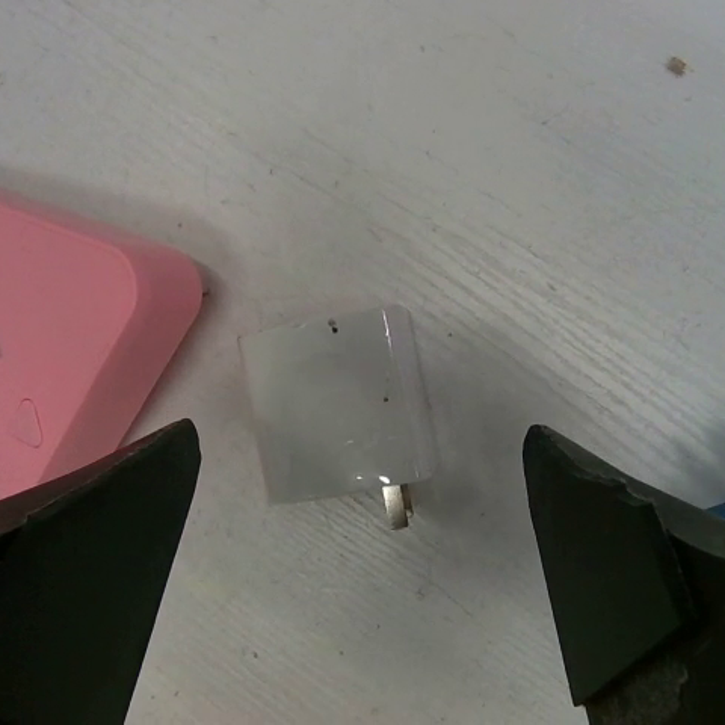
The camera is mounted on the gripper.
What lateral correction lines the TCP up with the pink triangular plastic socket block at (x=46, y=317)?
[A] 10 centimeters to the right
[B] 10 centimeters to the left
[B]
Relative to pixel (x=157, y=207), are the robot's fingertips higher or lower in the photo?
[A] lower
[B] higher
[A]
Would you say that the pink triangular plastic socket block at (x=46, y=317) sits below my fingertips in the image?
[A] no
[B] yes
[A]
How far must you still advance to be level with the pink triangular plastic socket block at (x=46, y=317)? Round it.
5 centimeters
